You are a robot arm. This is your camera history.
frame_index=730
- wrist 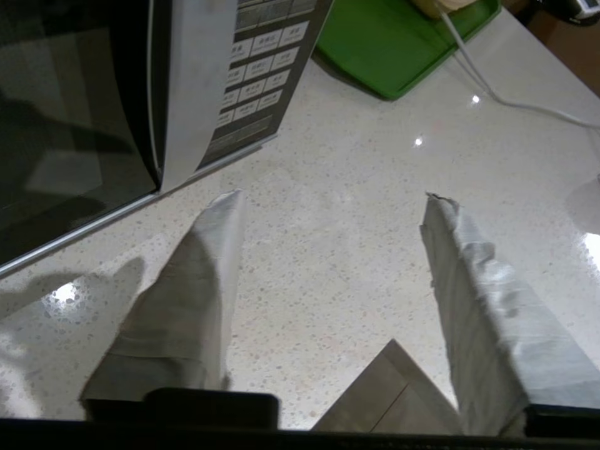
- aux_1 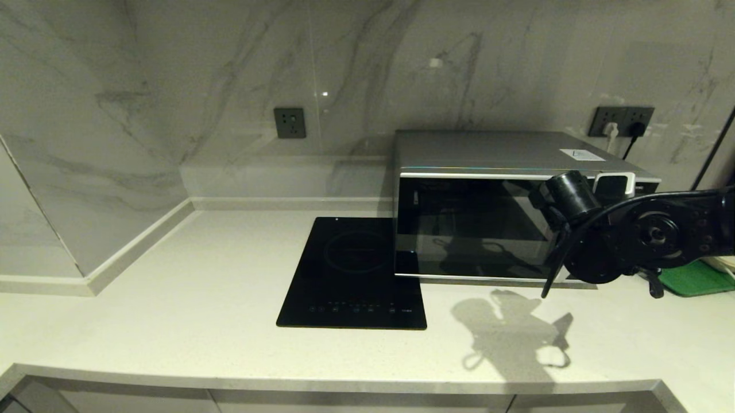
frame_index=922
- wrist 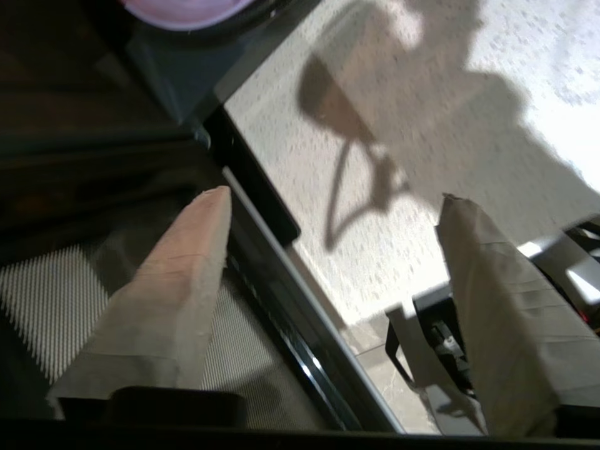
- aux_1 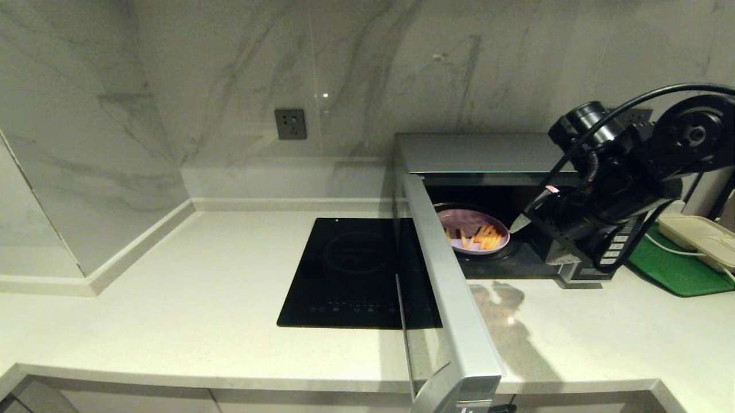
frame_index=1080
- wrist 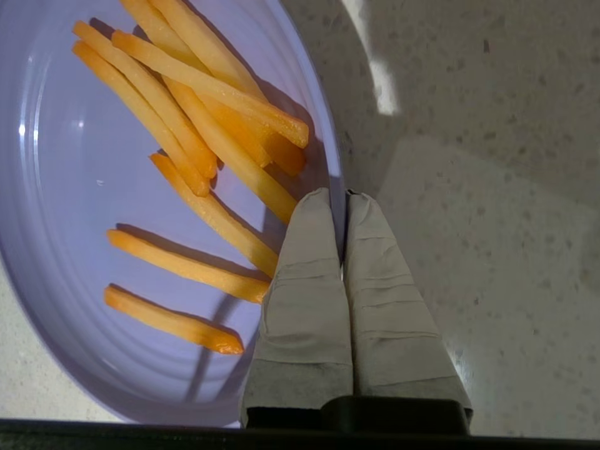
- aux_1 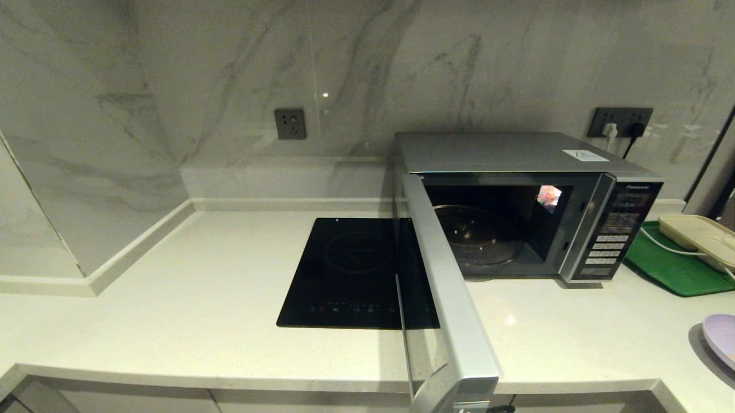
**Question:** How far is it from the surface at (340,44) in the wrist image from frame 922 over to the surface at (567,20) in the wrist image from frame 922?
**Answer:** 150 millimeters

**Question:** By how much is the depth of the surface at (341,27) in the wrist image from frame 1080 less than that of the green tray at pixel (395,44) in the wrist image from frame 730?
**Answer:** 401 millimeters

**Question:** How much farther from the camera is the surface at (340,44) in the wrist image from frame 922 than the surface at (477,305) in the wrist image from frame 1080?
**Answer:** 161 millimeters

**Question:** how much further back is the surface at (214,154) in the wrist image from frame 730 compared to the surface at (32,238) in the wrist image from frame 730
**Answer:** 60 millimeters

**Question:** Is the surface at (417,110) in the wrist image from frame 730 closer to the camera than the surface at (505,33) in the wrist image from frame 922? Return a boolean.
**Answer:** false

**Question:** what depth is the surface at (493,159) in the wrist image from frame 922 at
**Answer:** 288 millimeters

